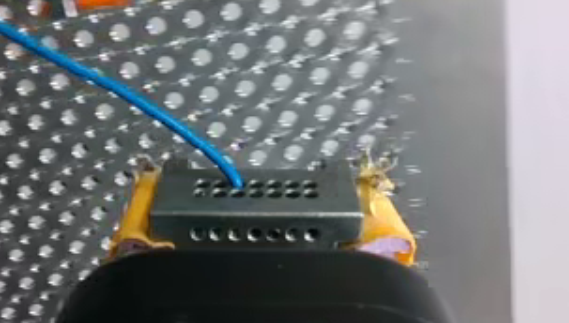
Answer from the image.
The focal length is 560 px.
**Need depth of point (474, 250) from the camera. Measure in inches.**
13.0 in

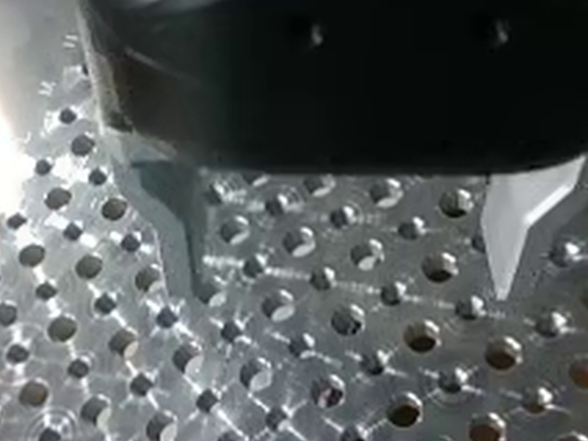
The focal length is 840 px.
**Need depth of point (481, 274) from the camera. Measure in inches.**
8.9 in

